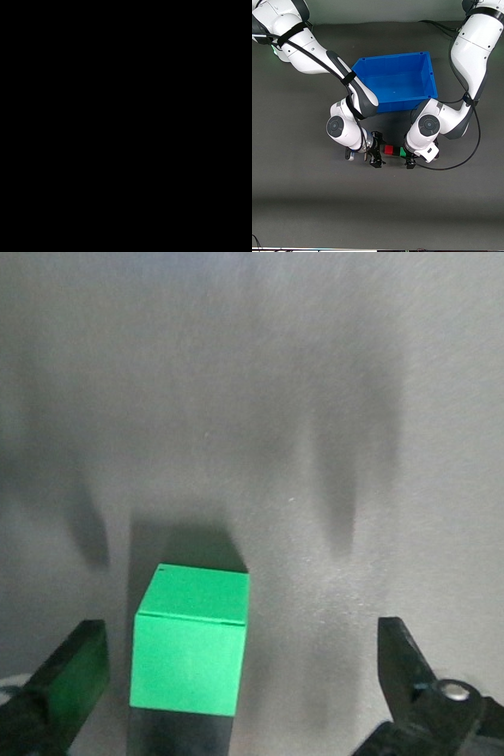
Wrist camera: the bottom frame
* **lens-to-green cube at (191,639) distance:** 14.0 centimetres
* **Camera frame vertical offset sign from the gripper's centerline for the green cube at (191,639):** up
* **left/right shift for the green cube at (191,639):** 1.5 centimetres to the left
